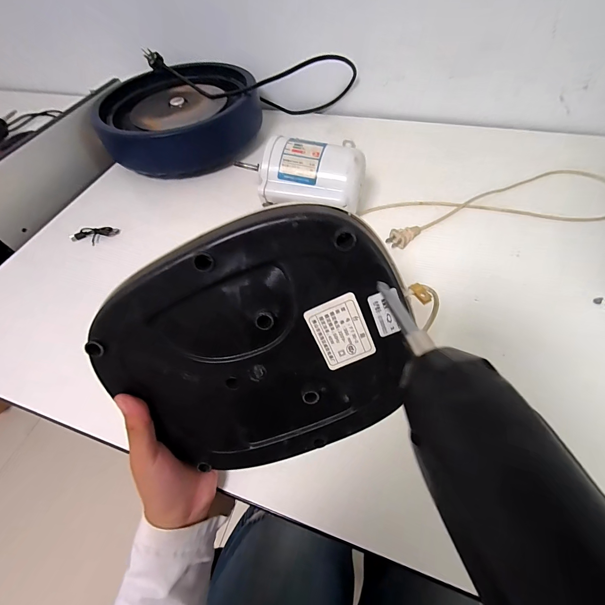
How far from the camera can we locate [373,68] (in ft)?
1.844

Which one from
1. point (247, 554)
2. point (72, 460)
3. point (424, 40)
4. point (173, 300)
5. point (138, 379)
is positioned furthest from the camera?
point (72, 460)

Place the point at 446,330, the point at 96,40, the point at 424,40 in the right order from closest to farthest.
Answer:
the point at 446,330 → the point at 424,40 → the point at 96,40

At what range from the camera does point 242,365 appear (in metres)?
0.210

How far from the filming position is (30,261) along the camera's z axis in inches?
19.22

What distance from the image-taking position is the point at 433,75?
1.778 ft

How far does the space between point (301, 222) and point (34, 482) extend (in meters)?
1.358

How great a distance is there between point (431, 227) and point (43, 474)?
1.372 meters

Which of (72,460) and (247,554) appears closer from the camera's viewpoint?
(247,554)

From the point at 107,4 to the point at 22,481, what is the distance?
1.781 meters

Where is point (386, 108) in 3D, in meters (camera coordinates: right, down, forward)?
(0.167, -0.384, 0.597)

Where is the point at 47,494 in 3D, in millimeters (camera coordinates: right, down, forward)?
(-848, 638, 1003)

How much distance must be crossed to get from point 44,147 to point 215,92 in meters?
0.321

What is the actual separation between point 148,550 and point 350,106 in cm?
73.9

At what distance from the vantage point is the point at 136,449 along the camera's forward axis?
21.8 cm

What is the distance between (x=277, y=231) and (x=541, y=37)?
621 mm

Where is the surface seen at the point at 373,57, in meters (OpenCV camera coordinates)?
(0.130, -0.447, 0.551)

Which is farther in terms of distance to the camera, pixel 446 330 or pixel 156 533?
pixel 446 330

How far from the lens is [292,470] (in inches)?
12.29

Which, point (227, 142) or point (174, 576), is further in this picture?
point (227, 142)

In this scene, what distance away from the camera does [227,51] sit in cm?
142.6

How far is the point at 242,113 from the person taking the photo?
21.01 inches

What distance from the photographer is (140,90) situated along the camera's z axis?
0.613 metres
